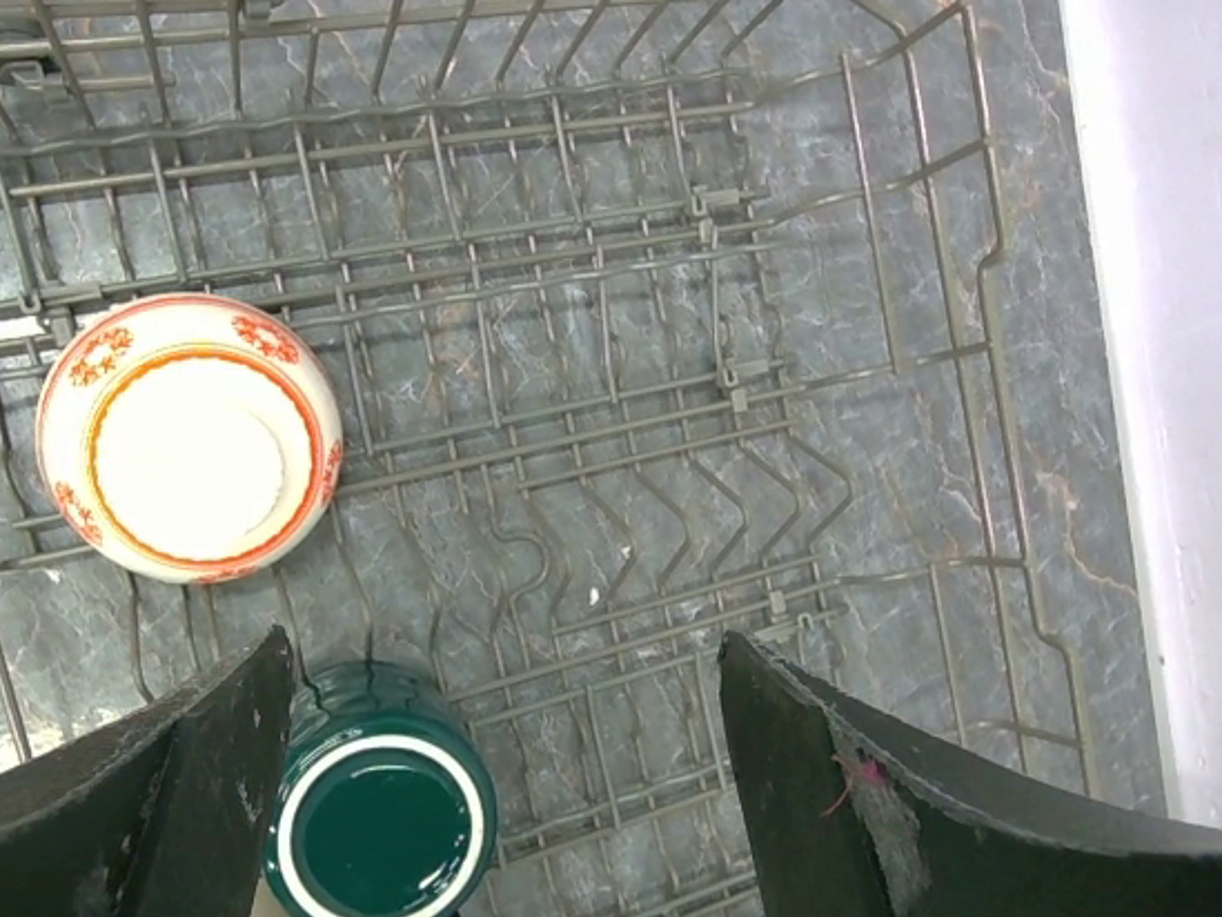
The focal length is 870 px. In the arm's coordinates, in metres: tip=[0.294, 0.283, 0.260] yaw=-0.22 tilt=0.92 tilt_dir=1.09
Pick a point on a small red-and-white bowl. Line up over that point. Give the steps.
Small red-and-white bowl: pixel (188, 412)
Going straight down, the gripper lands at: (334, 594)
Gap right in the picture ≈ -0.057 m
Gap up in the picture ≈ 0.065 m
Picture right, in the arm's axes = (cos(yaw), sin(yaw)) = (cos(-0.22), sin(-0.22)) = (0.976, -0.218)
Picture up, in the arm's axes = (-sin(yaw), cos(yaw)) = (0.218, 0.976)
Move = gap right · picture right + gap up · picture up = -0.057 · (0.976, -0.218) + 0.065 · (0.218, 0.976) = (-0.041, 0.076) m
Target = tip + move = (0.294, 0.283) + (-0.041, 0.076) = (0.253, 0.359) m
Distance to move = √((-0.041)² + 0.076²) = 0.086 m
Lined up to begin with (within 0.02 m)? 0.086 ≥ 0.02, so no
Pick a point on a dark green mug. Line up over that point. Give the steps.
Dark green mug: pixel (379, 846)
Going straight down, the gripper lands at: (334, 594)
Gap right in the picture ≈ 0.004 m
Gap up in the picture ≈ -0.081 m
Picture right, in the arm's axes = (cos(yaw), sin(yaw)) = (cos(-0.22), sin(-0.22)) = (0.976, -0.218)
Picture up, in the arm's axes = (-sin(yaw), cos(yaw)) = (0.218, 0.976)
Move = gap right · picture right + gap up · picture up = 0.004 · (0.976, -0.218) + (-0.081) · (0.218, 0.976) = (-0.014, -0.080) m
Target = tip + move = (0.294, 0.283) + (-0.014, -0.080) = (0.280, 0.203) m
Distance to move = √((-0.014)² + (-0.080)²) = 0.081 m
Lined up to begin with (within 0.02 m)? 0.081 ≥ 0.02, so no
